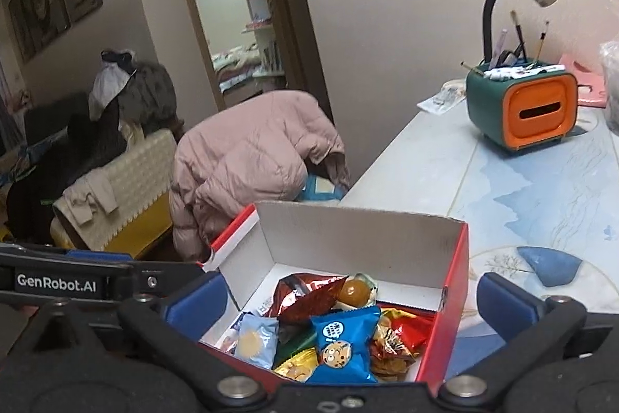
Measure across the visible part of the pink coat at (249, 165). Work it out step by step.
Real size ≈ 57.1 cm
Edges: (169, 204), (333, 126)
Apparent size = sqrt((333 - 169)^2 + (204 - 126)^2) = 182 px
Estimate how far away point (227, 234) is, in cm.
45.2
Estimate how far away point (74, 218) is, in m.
1.321
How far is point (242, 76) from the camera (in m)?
3.485
